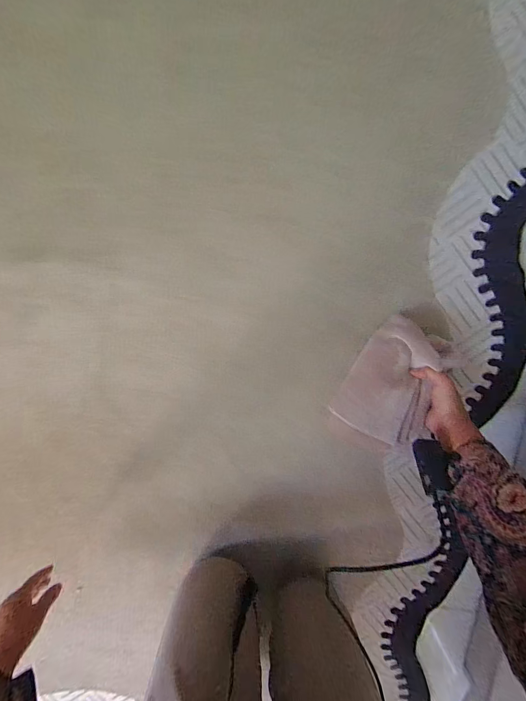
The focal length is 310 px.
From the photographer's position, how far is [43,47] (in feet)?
1.35

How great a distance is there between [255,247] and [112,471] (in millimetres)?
484

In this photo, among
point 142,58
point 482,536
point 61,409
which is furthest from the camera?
point 61,409

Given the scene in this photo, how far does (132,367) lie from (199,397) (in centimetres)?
13.1

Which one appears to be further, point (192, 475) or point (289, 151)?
point (192, 475)

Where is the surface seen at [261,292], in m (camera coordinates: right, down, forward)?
(-0.005, -0.103, 0.522)

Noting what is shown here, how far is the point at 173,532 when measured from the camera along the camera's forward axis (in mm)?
613

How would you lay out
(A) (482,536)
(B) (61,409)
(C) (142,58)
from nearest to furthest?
(A) (482,536)
(C) (142,58)
(B) (61,409)

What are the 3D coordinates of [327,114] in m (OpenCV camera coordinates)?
(0.097, -0.367, 0.458)

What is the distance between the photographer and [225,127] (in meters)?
0.45

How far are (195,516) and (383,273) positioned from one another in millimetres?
557

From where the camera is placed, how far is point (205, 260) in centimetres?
50.2

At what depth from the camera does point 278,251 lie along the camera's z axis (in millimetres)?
511

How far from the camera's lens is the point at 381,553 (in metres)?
0.64

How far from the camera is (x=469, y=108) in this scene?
45.9 centimetres

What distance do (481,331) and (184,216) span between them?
53.1 cm

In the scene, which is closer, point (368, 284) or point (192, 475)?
point (368, 284)

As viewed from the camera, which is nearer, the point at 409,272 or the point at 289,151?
the point at 289,151

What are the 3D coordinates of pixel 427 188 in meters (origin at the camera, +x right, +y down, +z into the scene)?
(0.256, -0.259, 0.487)

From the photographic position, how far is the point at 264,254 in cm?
51.0

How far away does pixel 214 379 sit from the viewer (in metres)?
0.55

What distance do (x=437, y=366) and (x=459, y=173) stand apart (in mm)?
301

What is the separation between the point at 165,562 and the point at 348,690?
35.9cm
